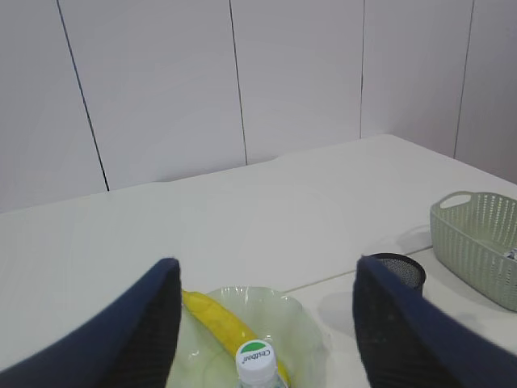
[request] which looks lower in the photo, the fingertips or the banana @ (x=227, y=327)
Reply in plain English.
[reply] The banana @ (x=227, y=327) is lower in the photo.
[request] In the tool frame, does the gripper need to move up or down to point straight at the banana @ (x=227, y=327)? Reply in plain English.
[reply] For pointing at the banana @ (x=227, y=327), the required vertical shift in gripper coordinates is down.
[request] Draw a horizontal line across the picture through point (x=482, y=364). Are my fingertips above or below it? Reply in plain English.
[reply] The fingertips appear above point (x=482, y=364) in the picture.
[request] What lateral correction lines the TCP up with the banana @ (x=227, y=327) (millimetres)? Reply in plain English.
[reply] The TCP must translate sideways to align with the banana @ (x=227, y=327), by 47 mm to the left.
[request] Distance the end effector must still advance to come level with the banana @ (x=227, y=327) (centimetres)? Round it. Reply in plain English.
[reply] Moving straight along its axis, the tool tip reaches the level of the banana @ (x=227, y=327) after 33 cm.
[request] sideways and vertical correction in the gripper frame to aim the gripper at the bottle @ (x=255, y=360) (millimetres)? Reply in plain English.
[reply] To line the gripper up with the bottle @ (x=255, y=360) in its own frame, it should move 6 mm to the left and 173 mm down.
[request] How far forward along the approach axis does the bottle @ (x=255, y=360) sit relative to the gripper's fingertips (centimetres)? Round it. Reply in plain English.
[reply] The axial distance from the jaws to the bottle @ (x=255, y=360) is 14 cm.
